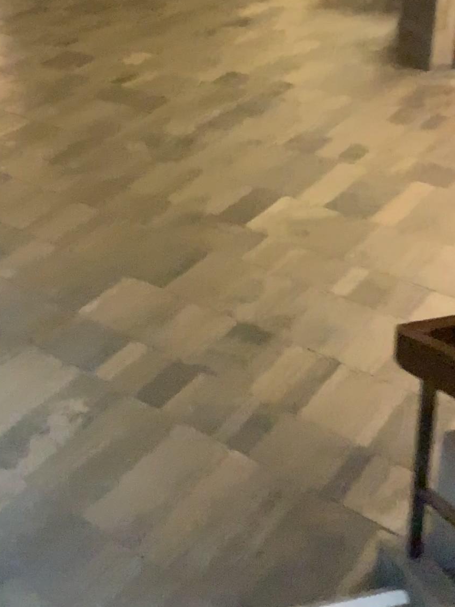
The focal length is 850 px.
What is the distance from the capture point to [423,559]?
2.75m

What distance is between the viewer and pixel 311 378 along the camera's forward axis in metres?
3.81

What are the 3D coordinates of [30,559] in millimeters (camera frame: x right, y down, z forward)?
(-689, 887, 3051)

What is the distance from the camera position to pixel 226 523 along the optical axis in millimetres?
3169

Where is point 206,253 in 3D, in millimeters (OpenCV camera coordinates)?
(-112, -269, 4644)

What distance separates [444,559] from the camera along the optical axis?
2.72 meters

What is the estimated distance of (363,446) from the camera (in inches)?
136

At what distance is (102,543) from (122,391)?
0.82 meters

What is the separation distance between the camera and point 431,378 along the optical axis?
2192mm

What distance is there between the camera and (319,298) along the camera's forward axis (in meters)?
4.29

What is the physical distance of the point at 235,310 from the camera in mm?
4233

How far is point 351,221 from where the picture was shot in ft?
15.9

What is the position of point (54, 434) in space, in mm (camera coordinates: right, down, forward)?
(-714, 538, 3558)
